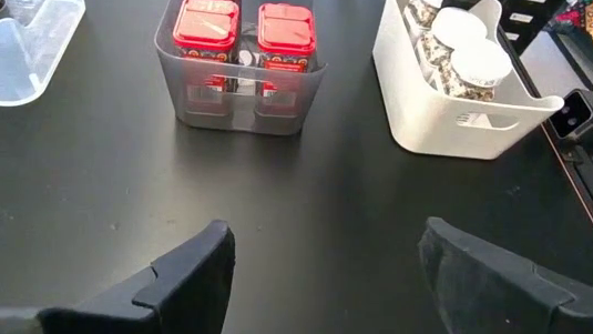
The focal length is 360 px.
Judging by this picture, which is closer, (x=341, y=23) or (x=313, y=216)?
(x=313, y=216)

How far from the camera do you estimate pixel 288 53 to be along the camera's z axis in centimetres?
29.9

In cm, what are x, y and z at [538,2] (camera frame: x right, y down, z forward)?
(48.7, -33.1, 72.9)

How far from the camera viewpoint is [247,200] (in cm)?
30.2

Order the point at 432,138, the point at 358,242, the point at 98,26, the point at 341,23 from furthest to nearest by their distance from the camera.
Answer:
the point at 341,23, the point at 98,26, the point at 432,138, the point at 358,242

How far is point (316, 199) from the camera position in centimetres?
31.5

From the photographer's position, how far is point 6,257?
24.1 centimetres

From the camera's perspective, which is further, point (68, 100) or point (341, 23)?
point (341, 23)

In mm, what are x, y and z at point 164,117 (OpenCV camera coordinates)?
(-125, -47, 340)

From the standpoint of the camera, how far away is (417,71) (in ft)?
1.05

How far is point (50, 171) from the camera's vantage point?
285 millimetres

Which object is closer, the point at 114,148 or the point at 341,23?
the point at 114,148

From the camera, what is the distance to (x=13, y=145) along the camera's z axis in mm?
293

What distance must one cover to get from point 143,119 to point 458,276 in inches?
12.49

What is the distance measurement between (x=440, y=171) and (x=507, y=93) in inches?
4.45

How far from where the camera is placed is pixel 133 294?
0.06m

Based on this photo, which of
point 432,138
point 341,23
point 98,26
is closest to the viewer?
point 432,138

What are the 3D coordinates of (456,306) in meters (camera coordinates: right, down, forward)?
(0.038, 0.034, 0.086)

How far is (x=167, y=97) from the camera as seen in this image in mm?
357

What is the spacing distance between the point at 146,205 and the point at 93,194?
4.3 cm

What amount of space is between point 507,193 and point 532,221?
0.03 meters

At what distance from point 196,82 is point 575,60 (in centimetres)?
281.7

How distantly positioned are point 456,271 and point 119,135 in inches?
12.18
